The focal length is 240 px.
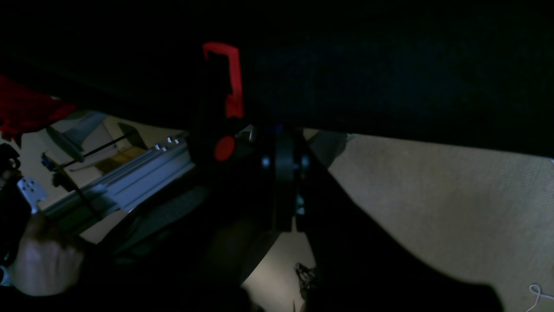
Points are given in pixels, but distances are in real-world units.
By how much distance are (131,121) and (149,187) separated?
264 mm

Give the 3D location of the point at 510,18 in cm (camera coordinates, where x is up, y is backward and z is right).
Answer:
(4.3, -7.0, 7.0)

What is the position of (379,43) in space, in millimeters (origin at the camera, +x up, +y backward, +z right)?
(46, -94, 39)

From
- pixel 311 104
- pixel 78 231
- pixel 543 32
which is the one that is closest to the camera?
pixel 543 32

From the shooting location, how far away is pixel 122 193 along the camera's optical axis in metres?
0.344

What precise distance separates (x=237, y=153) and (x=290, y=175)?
9.4 cm

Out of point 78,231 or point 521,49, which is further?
point 78,231

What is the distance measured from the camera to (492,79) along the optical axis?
0.080 meters

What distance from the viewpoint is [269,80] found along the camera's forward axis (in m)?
0.135

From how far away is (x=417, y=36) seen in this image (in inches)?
3.39

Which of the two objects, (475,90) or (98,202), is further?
(98,202)

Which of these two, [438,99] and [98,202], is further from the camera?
[98,202]

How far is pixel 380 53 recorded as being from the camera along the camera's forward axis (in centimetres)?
9.5

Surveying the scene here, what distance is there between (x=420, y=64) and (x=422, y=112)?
0.75 inches

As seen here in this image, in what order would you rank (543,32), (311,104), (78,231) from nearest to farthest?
(543,32)
(311,104)
(78,231)

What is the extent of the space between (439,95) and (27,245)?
1.393 ft

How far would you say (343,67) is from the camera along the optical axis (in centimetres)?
10.6

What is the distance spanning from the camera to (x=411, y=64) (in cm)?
9.1

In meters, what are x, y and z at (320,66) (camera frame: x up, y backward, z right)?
(0.044, -0.113, 0.018)

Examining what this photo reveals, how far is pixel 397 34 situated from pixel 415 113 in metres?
0.032

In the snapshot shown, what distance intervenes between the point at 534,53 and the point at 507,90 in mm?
12

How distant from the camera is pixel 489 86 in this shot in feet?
0.267

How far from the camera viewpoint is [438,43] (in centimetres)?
8.4
